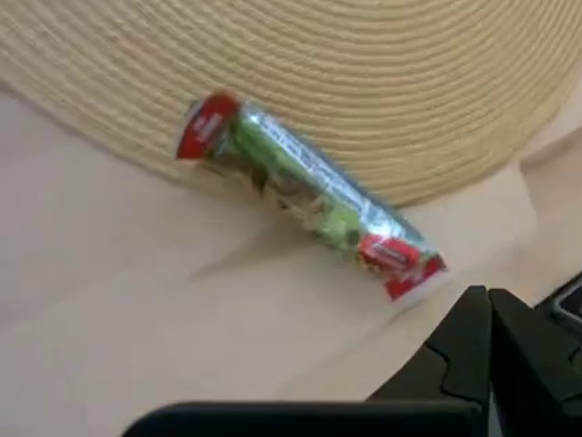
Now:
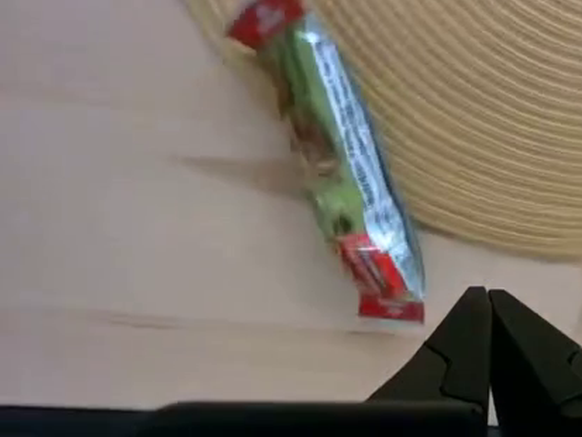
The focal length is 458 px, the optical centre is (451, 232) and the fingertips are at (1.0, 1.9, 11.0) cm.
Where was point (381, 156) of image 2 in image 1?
[343, 174]
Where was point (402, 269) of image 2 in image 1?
[409, 240]
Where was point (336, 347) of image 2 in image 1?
[388, 337]
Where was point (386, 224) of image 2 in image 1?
[378, 219]
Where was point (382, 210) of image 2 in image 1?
[369, 211]
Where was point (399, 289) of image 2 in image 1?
[415, 255]
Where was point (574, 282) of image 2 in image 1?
[513, 181]
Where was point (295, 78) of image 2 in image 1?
[258, 154]
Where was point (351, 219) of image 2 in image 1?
[355, 229]
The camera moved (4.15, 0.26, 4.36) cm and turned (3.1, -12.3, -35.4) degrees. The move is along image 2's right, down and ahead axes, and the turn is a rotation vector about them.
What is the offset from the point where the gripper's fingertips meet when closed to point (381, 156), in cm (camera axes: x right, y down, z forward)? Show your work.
Same point in image 1: (343, 174)
Lens distortion: small
Corrected for the turn = (343, 174) rotated by (-3.1, 12.3, 35.4) degrees = (482, 177)
Parallax in x = 482 − 381 = 101 px
Pixels from centre = 482 − 451 = 31 px
Depth = (focal length × move right − pixels from centre × move ahead) / parallax = (458 × 4.15 − 31 × 4.36) / 101 = (1900.7 − 135.16) / 101 = 1765.54 / 101 = 17.5 cm
Right of the camera = (x − centre x) × depth / focal length = (381 − 451) × 17.5 / 458 = -2.7 cm
Down from the camera = (y − centre y) × depth / focal length = (156 − 232) × 17.5 / 458 = -2.9 cm
Offset = (right, down, depth) − fingertips = (-2.7, -2.9, 17.5) − (1.0, 1.9, 11.0) = (-3.7, -4.8, 6.5) cm
Would closing now pinch that exact spot? no
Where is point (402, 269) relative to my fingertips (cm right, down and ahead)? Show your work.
Same point in image 1: (409, 240)
Lens distortion: small
Corrected for the turn = (409, 240) rotated by (-3.1, 12.3, 35.4) degrees = (497, 267)
Parallax in x = 497 − 402 = 95 px
Pixels from centre = 497 − 451 = 46 px
Depth = (focal length × move right − pixels from centre × move ahead) / parallax = (458 × 4.15 − 46 × 4.36) / 95 = (1900.7 − 200.56) / 95 = 1700.14 / 95 = 17.9 cm
Right of the camera = (x − centre x) × depth / focal length = (402 − 451) × 17.9 / 458 = -1.9 cm
Down from the camera = (y − centre y) × depth / focal length = (269 − 232) × 17.9 / 458 = 1.4 cm
Offset = (right, down, depth) − fingertips = (-1.9, 1.4, 17.9) − (1.0, 1.9, 11.0) = (-2.9, -0.5, 6.9) cm
Would closing now pinch that exact spot? no
